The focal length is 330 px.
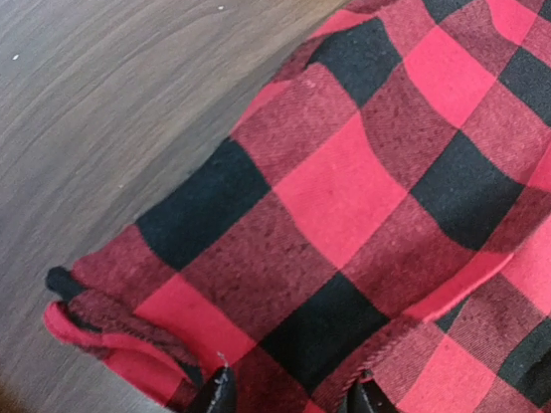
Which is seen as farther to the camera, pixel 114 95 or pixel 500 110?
pixel 114 95

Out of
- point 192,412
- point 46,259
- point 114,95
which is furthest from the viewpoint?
point 114,95

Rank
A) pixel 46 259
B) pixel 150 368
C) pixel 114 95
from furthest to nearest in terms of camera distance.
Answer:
pixel 114 95 > pixel 46 259 > pixel 150 368

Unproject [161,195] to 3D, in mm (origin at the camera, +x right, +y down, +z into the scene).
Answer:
(-53, -5, 151)

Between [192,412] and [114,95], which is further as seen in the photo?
[114,95]

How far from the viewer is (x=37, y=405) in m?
0.12

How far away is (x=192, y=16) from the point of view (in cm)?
17.8

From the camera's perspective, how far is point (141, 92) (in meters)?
0.17

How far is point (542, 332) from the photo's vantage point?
12.2 cm

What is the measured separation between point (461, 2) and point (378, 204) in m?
0.12

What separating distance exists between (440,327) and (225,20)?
0.20 m

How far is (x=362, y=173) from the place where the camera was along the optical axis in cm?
12.4

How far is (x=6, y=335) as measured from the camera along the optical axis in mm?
133

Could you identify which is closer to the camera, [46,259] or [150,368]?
[150,368]

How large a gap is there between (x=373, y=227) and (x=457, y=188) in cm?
4.2

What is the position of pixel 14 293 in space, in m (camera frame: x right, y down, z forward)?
(-0.141, 0.046, 0.139)

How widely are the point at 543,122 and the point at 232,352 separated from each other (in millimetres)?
176

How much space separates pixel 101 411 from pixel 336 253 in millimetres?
133

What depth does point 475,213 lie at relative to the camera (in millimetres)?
125

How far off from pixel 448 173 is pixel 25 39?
0.935ft

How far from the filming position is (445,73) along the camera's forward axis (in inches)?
5.13

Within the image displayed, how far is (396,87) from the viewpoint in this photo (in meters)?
0.13

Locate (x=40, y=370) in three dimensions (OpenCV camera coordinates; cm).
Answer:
(-12.2, 8.4, 13.0)
